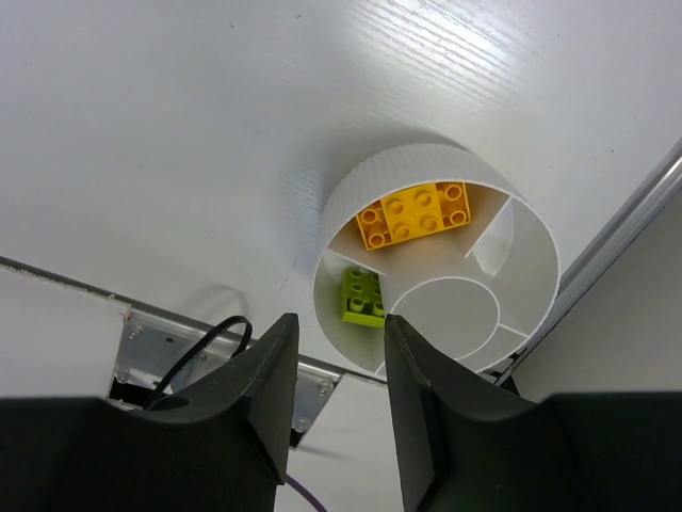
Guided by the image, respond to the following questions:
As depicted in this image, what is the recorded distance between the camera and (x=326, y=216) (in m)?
0.262

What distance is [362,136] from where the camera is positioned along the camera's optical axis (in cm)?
29.4

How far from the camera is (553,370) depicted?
1.410 ft

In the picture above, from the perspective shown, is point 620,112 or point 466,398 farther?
point 620,112

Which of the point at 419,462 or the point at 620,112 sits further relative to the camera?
the point at 620,112

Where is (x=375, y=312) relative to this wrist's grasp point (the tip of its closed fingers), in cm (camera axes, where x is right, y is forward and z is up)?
(2.1, 13.7, -1.3)

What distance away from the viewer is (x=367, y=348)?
294mm

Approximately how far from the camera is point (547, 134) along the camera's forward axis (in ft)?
0.972

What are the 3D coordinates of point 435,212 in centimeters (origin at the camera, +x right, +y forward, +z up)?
(5.0, 24.0, 2.8)

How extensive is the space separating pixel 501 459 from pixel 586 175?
323 millimetres

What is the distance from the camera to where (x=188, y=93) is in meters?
0.276

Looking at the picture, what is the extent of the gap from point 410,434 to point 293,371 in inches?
1.96

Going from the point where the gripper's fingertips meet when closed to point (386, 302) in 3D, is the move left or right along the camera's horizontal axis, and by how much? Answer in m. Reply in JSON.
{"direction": "right", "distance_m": 0.024}

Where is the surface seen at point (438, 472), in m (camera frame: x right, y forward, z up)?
(0.014, 0.067, -0.034)

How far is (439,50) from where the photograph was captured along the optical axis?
0.874 feet

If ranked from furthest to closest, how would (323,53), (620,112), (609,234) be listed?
(609,234)
(620,112)
(323,53)

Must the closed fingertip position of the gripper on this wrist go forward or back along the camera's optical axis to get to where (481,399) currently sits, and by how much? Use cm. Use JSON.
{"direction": "back", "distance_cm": 7.6}

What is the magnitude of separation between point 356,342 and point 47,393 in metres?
0.337

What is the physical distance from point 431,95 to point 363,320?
0.158 metres

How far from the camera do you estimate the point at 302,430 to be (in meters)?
0.424

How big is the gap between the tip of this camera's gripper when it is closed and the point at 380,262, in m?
0.105

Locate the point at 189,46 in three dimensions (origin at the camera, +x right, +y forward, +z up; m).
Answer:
(-0.100, 0.261, 0.135)

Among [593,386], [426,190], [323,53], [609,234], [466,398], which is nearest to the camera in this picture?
[466,398]

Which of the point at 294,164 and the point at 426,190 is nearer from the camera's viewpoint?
the point at 426,190

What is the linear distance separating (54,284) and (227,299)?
14.2 cm

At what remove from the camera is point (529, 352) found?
45.1 centimetres

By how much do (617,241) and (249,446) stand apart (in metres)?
0.390
